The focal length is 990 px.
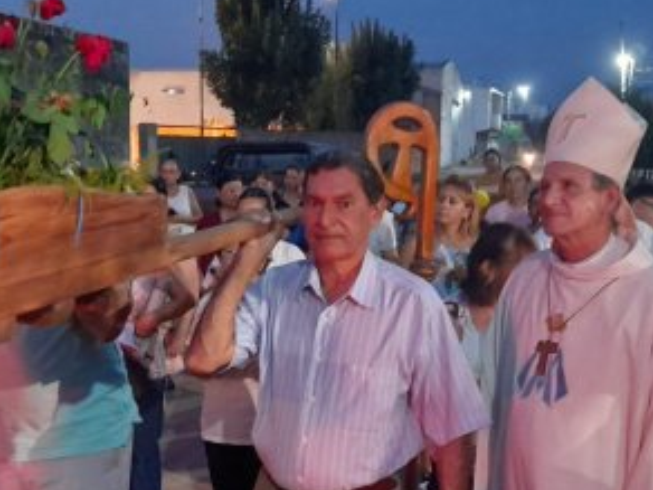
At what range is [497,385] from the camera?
354cm

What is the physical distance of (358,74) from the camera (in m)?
44.0

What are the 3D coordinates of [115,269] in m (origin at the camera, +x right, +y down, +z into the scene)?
(-0.49, 0.06, 2.27)

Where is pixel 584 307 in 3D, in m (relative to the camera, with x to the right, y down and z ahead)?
(0.84, 0.20, 3.26)

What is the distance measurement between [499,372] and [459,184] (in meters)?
3.40

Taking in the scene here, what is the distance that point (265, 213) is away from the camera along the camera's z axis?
3089mm

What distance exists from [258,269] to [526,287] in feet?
3.20

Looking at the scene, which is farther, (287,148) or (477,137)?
(477,137)

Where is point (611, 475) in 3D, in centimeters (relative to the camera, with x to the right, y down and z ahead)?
(90, 73, 315)

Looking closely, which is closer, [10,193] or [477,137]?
[10,193]

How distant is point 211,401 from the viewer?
15.5ft

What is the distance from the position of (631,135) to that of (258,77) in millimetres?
37572

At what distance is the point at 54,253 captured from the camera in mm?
2058

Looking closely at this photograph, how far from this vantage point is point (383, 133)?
3.68 m

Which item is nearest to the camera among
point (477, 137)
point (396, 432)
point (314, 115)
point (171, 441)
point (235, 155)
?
point (396, 432)

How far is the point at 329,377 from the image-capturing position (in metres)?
3.07

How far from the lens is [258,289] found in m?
3.42

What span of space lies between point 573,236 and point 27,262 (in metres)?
1.96

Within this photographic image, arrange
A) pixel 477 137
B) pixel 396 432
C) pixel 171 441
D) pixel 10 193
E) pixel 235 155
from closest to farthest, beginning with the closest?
1. pixel 10 193
2. pixel 396 432
3. pixel 171 441
4. pixel 235 155
5. pixel 477 137

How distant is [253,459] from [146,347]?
907mm

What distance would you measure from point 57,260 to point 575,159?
1.94 meters

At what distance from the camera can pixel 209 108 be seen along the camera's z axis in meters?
46.6

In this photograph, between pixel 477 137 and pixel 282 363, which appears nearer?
pixel 282 363
